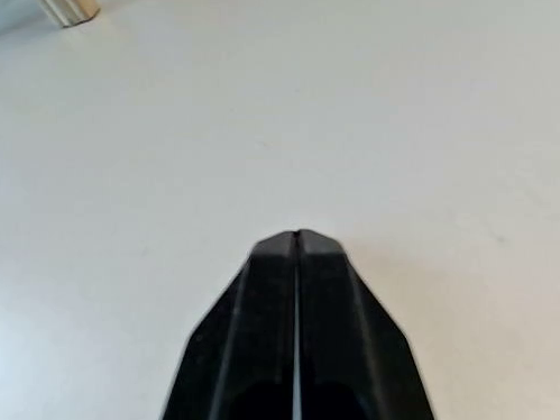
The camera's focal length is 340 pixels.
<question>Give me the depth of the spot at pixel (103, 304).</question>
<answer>0.110 m from the camera.</answer>
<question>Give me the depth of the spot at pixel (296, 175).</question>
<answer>0.125 m from the camera.</answer>
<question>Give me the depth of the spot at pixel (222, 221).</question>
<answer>0.120 m from the camera.</answer>
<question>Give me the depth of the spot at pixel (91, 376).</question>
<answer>0.095 m from the camera.</answer>
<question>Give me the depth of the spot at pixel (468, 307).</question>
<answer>0.084 m from the camera.</answer>
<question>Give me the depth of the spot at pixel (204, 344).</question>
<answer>0.061 m from the camera.</answer>
